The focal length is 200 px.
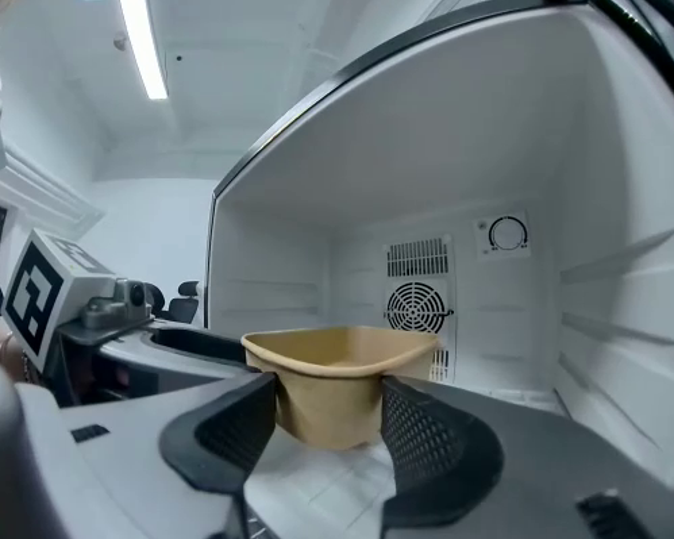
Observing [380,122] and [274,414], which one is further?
[380,122]

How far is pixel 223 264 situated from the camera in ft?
0.825

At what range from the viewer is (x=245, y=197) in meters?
0.237

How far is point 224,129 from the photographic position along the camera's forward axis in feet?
7.508

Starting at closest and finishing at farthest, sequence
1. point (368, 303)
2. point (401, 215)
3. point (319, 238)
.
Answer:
point (401, 215), point (368, 303), point (319, 238)

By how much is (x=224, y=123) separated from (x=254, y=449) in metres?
3.291

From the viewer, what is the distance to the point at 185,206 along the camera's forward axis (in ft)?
6.587

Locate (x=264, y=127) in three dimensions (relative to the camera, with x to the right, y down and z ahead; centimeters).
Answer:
(-98.5, -196.7, 242.1)

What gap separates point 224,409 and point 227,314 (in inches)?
8.95

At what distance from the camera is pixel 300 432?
8.7cm

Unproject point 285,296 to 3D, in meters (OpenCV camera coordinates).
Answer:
(-0.083, 0.043, 0.321)

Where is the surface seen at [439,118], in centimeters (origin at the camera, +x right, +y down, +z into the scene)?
(7.1, -10.6, 11.7)

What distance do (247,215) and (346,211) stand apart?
5.51 inches

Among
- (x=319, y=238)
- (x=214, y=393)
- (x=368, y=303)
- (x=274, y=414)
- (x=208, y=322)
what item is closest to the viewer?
(x=214, y=393)

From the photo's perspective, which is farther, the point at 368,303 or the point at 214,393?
the point at 368,303

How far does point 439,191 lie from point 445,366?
217 mm

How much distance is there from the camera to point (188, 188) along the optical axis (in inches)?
80.12

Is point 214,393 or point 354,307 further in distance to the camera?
point 354,307

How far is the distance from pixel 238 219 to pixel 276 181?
100 mm

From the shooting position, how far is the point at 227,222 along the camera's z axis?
0.850ft

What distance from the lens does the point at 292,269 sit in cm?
33.3

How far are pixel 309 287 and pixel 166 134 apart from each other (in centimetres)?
321.4

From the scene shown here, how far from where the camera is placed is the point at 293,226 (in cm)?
33.0
